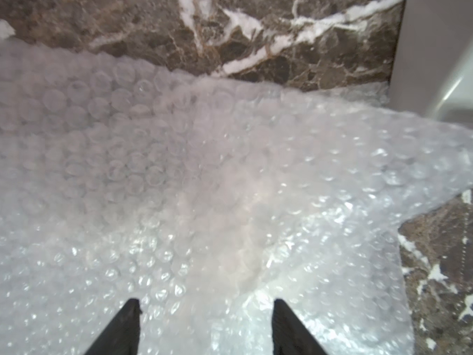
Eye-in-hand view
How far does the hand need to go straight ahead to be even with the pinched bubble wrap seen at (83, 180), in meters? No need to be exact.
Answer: It's 0.05 meters.
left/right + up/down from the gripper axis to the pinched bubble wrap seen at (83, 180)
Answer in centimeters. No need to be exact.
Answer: Shift 6 centimeters left and 3 centimeters up.
